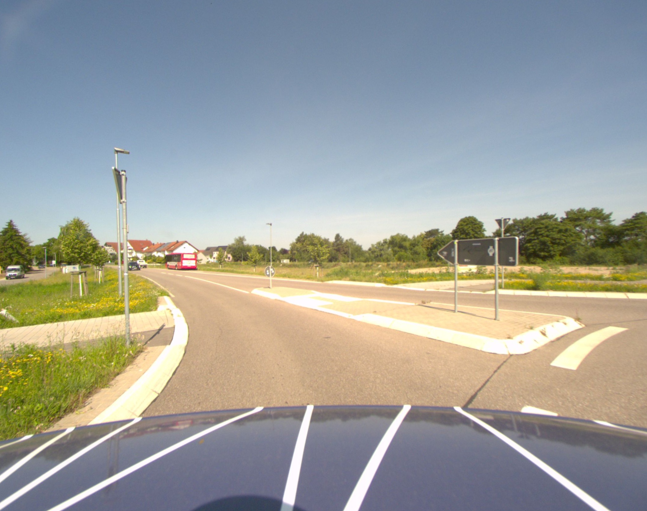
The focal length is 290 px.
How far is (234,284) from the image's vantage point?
2021 centimetres

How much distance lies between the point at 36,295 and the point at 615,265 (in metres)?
78.7

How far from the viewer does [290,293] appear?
43.9 ft

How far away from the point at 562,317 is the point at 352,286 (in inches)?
406

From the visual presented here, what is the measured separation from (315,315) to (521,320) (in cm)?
580

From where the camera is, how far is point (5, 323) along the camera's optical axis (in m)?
7.52

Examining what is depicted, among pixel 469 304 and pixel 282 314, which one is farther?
pixel 469 304

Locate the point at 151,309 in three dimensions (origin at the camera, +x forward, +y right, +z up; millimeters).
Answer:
(9893, -6183, -1912)

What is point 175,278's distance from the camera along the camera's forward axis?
28303mm

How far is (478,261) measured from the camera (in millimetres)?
6669

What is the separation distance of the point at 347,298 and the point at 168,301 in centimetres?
815

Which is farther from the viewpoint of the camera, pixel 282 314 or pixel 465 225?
pixel 465 225

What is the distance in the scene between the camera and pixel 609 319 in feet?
27.1

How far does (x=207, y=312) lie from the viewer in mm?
9918

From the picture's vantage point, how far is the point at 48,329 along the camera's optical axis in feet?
24.7

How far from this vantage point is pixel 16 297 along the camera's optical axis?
1861 centimetres

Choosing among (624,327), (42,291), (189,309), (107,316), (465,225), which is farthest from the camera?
(465,225)

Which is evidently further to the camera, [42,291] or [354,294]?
[42,291]

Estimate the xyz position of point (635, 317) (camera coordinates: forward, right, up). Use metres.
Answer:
(8.39, 8.65, -1.75)

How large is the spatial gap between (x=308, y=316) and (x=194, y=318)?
3651 mm

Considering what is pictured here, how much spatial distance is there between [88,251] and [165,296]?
538cm

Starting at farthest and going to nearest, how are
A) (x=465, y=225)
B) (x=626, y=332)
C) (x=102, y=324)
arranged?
(x=465, y=225)
(x=102, y=324)
(x=626, y=332)

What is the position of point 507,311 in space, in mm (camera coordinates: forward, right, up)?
(9567, 5937, -1815)
